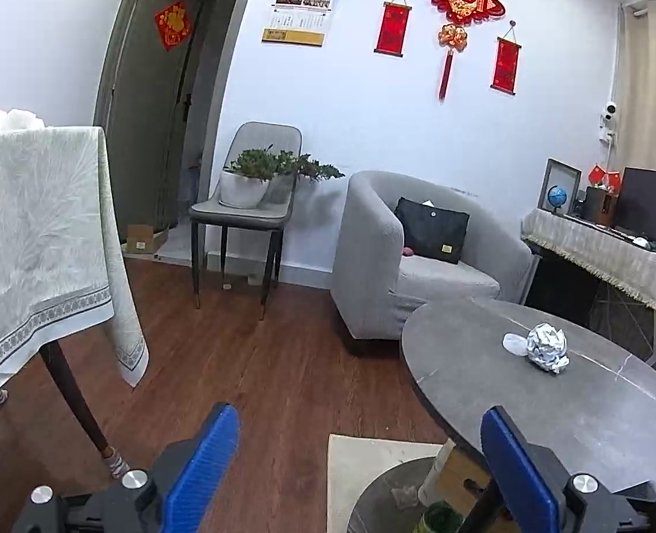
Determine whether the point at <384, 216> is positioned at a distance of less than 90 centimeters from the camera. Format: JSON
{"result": false}
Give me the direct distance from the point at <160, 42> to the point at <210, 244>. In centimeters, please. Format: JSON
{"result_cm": 155.4}
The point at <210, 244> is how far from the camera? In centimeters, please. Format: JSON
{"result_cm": 191.9}
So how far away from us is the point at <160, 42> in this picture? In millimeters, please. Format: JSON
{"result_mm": 1935}
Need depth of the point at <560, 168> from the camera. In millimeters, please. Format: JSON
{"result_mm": 1644}
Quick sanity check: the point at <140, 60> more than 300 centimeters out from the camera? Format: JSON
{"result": false}
